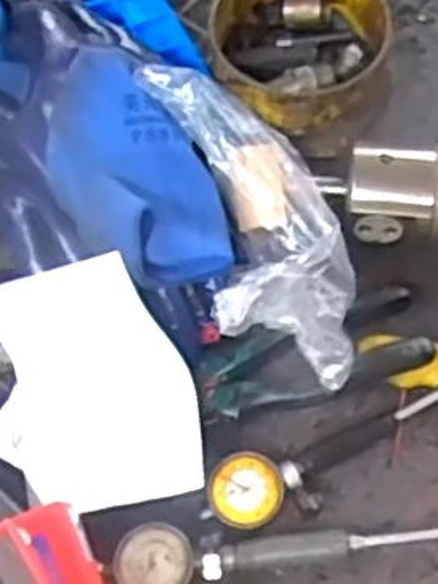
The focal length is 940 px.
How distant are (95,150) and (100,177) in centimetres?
1.5

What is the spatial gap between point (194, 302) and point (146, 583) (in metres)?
0.155

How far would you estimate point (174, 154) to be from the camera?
52.6 cm

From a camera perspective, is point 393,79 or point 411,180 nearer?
point 411,180

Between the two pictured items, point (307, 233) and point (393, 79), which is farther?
point (393, 79)

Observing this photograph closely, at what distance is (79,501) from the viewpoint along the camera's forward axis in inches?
20.33

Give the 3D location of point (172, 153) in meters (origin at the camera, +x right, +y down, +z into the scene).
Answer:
(-0.025, -0.076, 0.525)

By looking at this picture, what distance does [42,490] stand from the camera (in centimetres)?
52.6

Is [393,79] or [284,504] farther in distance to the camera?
[393,79]

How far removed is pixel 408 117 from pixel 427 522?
0.259m

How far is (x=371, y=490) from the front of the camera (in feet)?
1.730

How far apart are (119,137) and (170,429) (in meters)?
0.161

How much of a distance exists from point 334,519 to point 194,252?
167 millimetres

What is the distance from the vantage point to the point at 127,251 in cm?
48.7

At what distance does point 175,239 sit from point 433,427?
18.1 centimetres

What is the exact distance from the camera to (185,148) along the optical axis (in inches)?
20.74

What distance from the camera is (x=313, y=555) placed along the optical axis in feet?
1.655

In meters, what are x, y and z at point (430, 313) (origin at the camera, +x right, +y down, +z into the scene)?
(0.128, 0.013, 0.561)

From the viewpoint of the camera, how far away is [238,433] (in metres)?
0.537

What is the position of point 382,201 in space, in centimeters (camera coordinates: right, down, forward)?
(9.5, -5.3, 54.3)

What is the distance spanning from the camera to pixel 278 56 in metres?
0.601
